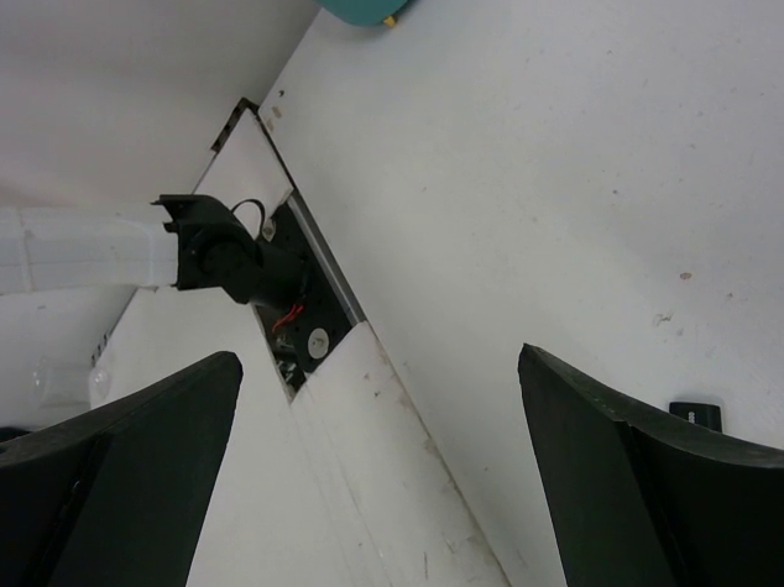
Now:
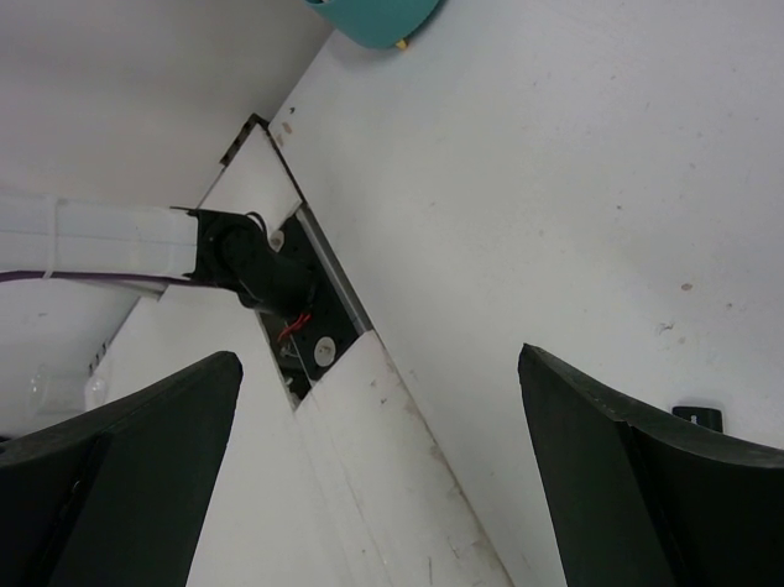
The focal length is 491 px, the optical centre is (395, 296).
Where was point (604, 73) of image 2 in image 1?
[599, 48]
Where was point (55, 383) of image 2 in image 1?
[57, 376]
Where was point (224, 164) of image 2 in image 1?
[215, 151]
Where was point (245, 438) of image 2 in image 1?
[243, 430]
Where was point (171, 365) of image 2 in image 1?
[169, 356]
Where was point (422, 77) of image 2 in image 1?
[411, 56]
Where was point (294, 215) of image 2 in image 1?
[286, 203]
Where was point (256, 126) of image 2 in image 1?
[246, 111]
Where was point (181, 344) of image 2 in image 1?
[178, 335]
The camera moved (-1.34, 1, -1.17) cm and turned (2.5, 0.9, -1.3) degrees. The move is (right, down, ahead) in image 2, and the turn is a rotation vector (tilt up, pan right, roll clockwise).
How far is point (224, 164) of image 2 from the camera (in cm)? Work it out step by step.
Same point in image 1: (215, 151)
Lens distortion: small
Corrected for the turn = (215, 151) rotated by (-2.5, -0.9, 1.3) degrees = (212, 169)
Shift in x = 212 - 224 = -12 px
Pixels from centre = 212 - 395 = -183 px
Depth = (focal length * move right - pixels from centre * move ahead) / shift = (491 * (-1.34) - (-183) * (-1.17)) / (-12) = (-657.94 - 214.11) / (-12) = -872.05 / (-12) = 72.7 cm
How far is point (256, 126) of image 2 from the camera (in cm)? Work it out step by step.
Same point in image 1: (246, 111)
Lens distortion: small
Corrected for the turn = (246, 111) rotated by (-2.5, -0.9, 1.3) degrees = (244, 131)
Shift in x = 244 - 256 = -12 px
Pixels from centre = 244 - 395 = -151 px
Depth = (focal length * move right - pixels from centre * move ahead) / shift = (491 * (-1.34) - (-151) * (-1.17)) / (-12) = (-657.94 - 176.67) / (-12) = -834.61 / (-12) = 69.6 cm
